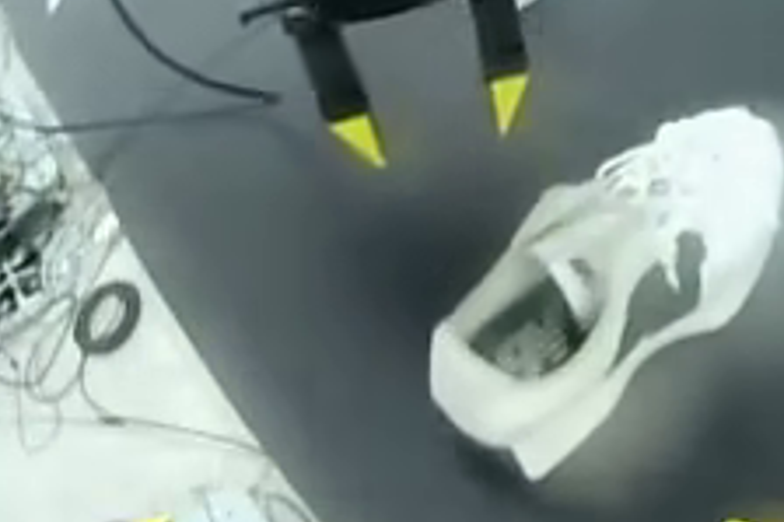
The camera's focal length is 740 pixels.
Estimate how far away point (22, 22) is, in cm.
95.7
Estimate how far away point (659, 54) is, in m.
0.582
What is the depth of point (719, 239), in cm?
42.7
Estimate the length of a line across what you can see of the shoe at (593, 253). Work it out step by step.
True size ≈ 11.7 cm
Edge pixels: (547, 198), (671, 346)
Size in the image = sqrt((671 - 547)^2 + (346 - 198)^2) = 193 px
